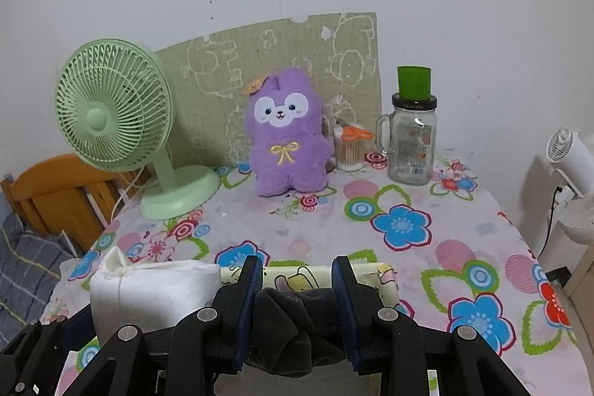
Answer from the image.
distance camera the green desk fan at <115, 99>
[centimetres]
27.9 cm
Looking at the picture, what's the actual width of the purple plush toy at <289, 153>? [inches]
4.8 in
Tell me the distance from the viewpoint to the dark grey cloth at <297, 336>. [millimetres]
101 mm
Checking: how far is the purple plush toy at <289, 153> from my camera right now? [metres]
0.411 m
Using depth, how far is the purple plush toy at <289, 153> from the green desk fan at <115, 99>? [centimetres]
27.6 cm
